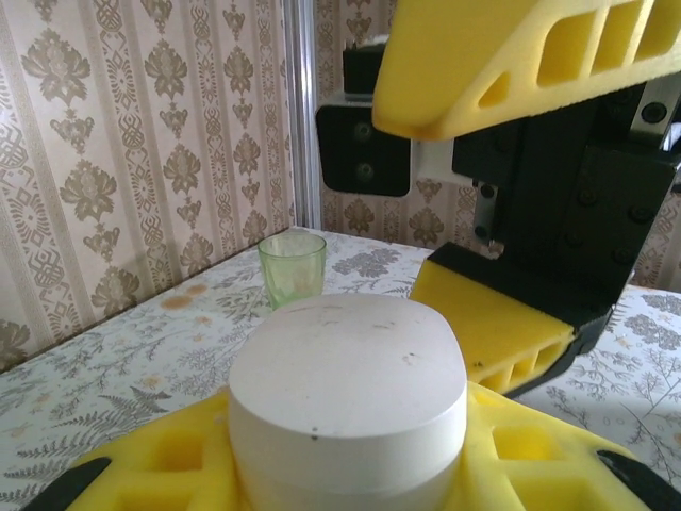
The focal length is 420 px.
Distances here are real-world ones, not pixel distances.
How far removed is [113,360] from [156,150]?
11.20 inches

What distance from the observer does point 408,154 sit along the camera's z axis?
0.532 ft

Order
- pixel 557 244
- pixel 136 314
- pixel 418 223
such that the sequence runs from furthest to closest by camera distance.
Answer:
pixel 418 223 → pixel 136 314 → pixel 557 244

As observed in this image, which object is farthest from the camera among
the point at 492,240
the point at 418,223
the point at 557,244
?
the point at 418,223

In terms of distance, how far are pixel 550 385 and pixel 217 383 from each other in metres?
0.326

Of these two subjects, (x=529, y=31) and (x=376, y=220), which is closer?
(x=529, y=31)

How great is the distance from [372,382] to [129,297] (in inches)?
23.09

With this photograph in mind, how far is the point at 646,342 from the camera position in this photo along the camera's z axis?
0.463 m

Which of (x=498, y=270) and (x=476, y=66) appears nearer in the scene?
(x=476, y=66)

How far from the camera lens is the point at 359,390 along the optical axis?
2.29 inches

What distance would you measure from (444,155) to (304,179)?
2.286ft

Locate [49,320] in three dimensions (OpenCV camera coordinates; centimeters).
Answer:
(-34.3, 7.5, 47.7)

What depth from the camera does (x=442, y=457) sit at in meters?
0.058

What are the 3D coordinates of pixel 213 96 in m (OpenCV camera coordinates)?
(-0.202, -0.246, 0.636)

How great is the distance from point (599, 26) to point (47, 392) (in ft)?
1.642

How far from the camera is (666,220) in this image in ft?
1.944

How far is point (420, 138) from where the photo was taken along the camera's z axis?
0.069 m

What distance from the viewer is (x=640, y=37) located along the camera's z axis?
73 millimetres

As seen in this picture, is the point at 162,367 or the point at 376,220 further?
the point at 376,220

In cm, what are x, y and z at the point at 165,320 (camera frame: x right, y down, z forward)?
(-22.5, 8.2, 52.0)

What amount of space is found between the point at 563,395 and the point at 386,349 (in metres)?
0.396

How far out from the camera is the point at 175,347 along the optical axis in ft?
1.536

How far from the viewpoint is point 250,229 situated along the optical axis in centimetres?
76.4
